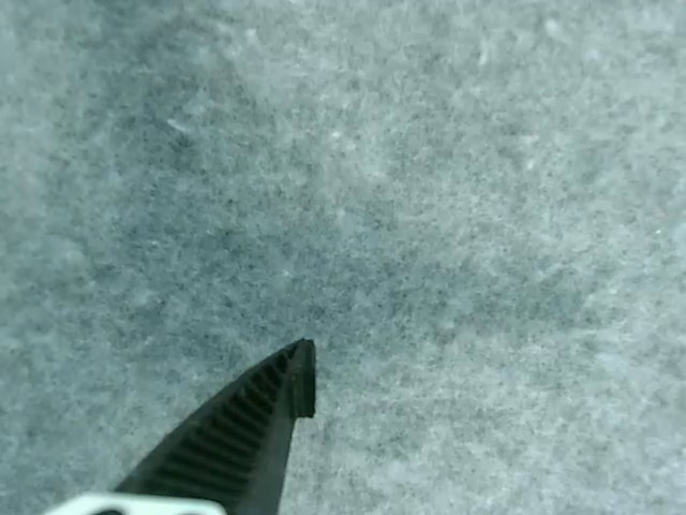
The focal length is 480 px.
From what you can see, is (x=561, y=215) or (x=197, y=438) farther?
(x=561, y=215)

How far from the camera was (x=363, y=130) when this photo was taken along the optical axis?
14.3 cm

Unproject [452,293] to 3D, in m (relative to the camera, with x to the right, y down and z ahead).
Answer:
(0.029, 0.010, 0.141)

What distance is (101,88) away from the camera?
0.469 ft

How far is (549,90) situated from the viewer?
0.145 m

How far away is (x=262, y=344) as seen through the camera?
0.459 feet

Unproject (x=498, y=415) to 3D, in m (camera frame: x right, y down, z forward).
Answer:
(0.041, 0.045, 0.139)

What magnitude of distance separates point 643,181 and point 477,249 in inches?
2.11

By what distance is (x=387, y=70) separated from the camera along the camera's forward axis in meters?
0.145

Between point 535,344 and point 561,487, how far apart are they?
0.135ft

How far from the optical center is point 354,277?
0.141 metres

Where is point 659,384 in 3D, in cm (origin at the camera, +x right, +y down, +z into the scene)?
(8.8, 3.6, 14.0)

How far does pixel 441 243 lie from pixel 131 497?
0.324 ft

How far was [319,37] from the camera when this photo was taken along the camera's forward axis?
0.476 feet

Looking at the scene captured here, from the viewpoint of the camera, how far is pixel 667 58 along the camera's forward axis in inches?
5.79

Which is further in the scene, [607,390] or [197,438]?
[607,390]

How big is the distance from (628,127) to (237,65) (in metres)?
0.118

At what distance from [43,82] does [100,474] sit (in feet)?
0.379

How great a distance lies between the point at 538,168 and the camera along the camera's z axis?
5.64 inches

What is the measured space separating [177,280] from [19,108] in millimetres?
69

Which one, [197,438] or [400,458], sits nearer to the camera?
[197,438]
